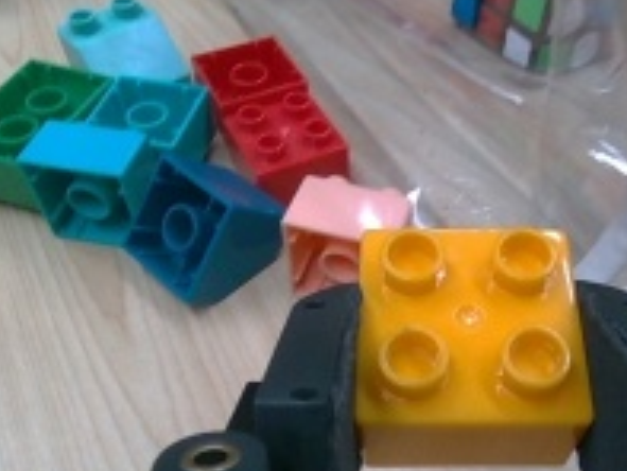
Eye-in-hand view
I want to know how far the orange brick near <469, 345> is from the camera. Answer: 94 mm
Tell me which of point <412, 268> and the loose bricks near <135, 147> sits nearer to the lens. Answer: point <412, 268>
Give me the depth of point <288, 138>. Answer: 230 mm
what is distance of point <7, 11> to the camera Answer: 324 mm
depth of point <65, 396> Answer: 190 mm
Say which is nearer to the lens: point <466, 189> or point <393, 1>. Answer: point <466, 189>
